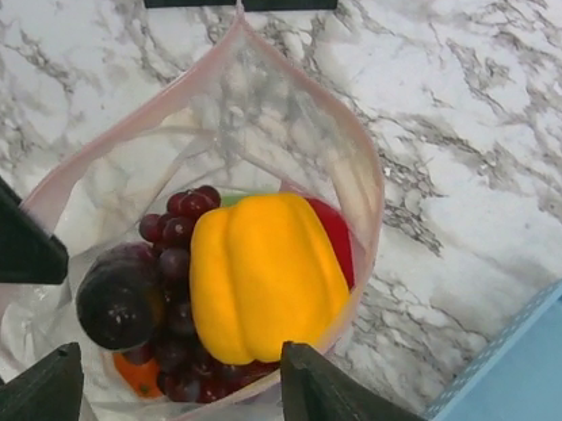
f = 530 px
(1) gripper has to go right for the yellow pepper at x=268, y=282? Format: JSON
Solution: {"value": true}
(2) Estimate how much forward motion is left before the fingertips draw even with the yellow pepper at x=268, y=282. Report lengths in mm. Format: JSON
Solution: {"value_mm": 77}
